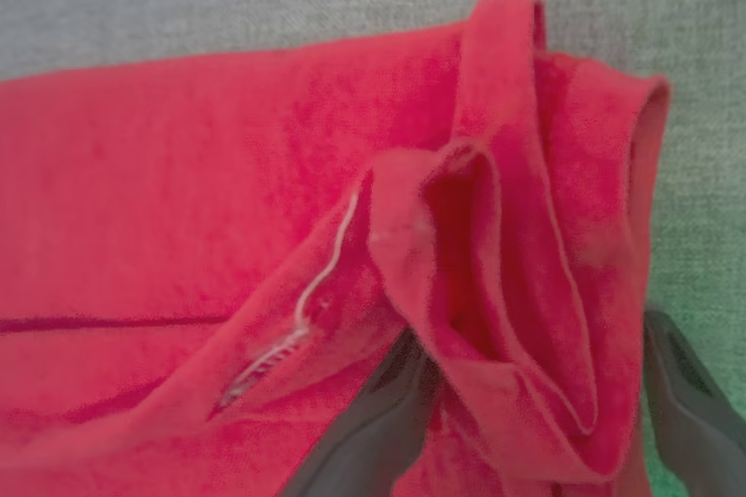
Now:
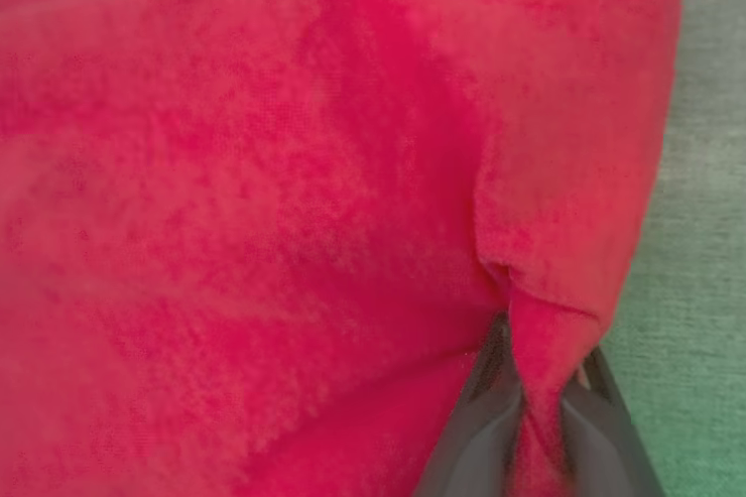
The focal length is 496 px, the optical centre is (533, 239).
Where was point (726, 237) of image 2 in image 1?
out of view
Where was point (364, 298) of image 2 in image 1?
hidden
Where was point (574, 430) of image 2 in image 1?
on the gripper
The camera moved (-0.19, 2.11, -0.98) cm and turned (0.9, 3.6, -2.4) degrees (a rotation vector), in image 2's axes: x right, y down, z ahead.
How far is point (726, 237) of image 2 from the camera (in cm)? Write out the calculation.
Same point in image 1: out of view, so can't triangulate
Depth by eye ≈ 9.8 cm
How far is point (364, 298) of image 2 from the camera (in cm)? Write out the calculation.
Same point in image 1: hidden, so can't triangulate
Depth by eye ≈ 9.8 cm
